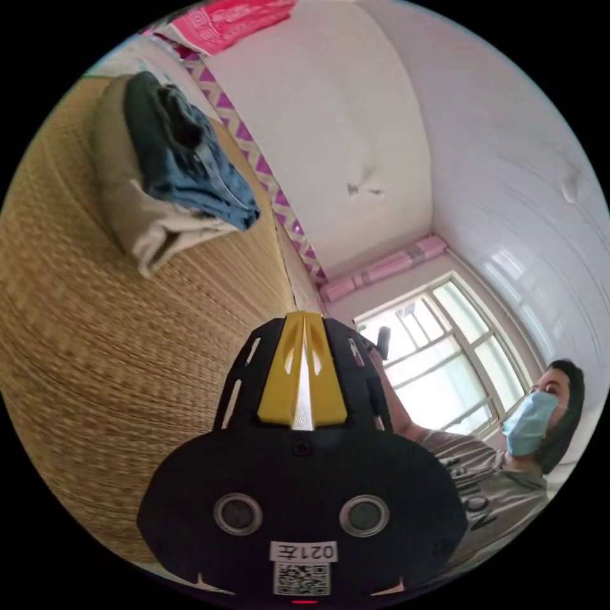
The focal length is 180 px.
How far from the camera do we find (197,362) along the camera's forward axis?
0.17 m

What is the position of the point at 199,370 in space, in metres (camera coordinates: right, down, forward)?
(-0.117, 0.067, 0.165)

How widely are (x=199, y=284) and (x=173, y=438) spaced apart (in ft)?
0.64

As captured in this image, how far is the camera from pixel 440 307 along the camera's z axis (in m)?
2.06

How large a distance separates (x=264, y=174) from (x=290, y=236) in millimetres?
800

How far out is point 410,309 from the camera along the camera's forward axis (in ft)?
7.54

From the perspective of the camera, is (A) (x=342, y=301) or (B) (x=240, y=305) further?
(A) (x=342, y=301)

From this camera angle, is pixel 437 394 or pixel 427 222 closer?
pixel 437 394

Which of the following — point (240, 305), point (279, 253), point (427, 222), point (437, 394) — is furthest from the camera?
point (427, 222)

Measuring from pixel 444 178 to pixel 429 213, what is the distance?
72.1 centimetres

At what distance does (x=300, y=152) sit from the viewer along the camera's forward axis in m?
1.40

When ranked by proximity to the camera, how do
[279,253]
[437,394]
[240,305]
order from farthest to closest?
[437,394], [279,253], [240,305]

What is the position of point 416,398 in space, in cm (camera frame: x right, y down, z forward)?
(126.4, 105.0, 168.9)

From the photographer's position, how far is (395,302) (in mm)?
2339

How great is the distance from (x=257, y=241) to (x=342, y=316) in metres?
2.00

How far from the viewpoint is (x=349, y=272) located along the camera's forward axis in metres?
2.74

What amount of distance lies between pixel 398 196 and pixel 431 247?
3.127 feet

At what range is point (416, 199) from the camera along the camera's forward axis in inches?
77.54

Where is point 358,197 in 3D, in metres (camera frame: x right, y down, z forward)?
(0.625, -1.336, 1.893)

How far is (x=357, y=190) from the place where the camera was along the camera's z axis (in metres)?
1.82

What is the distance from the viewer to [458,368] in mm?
1620

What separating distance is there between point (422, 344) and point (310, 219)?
2105 mm

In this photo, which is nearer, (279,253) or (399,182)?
(279,253)
